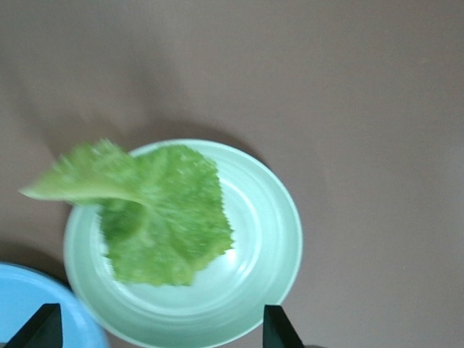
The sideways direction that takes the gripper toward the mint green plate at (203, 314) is right.
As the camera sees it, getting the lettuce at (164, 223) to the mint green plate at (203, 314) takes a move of 3.4 centimetres to the right, 9.0 centimetres down and 4.0 centimetres forward.
